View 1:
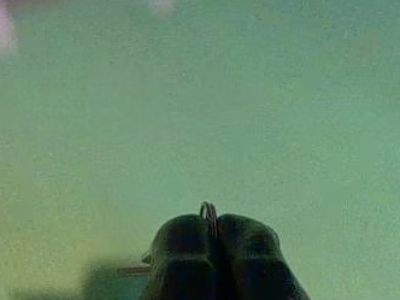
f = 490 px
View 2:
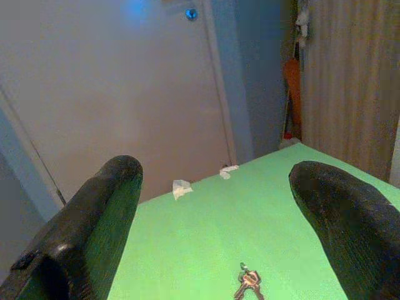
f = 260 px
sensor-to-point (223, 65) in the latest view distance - 1.06 metres
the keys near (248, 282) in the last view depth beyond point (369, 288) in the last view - 0.29 metres
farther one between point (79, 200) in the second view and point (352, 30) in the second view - point (352, 30) in the second view
